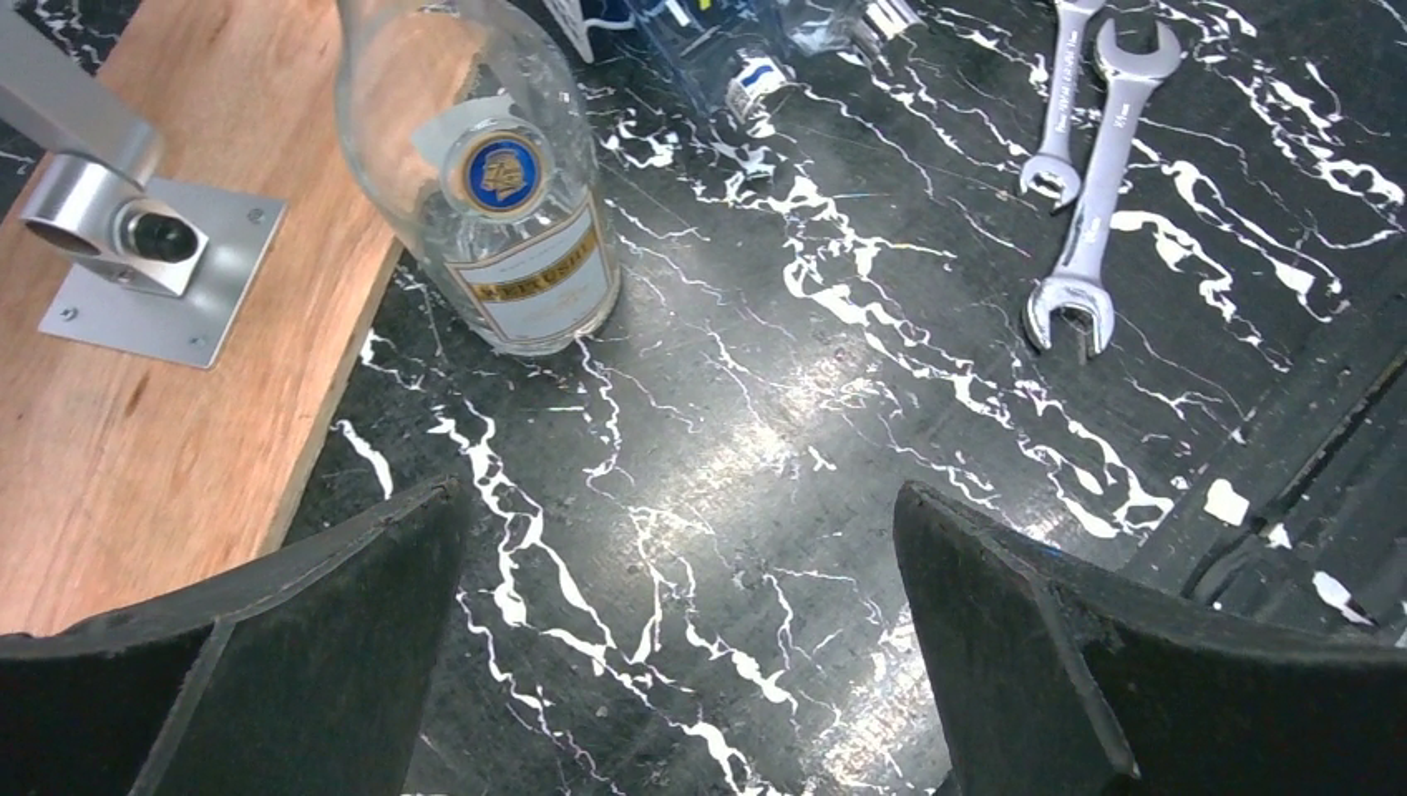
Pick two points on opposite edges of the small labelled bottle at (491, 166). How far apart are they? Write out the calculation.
Real span: about 8.3 cm
Edges: (365, 192), (593, 147)
Span in pixels = sqrt((593 - 365)^2 + (192 - 147)^2) = 232 px
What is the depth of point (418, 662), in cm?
12.2
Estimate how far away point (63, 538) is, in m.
0.333
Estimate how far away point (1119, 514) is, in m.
0.334
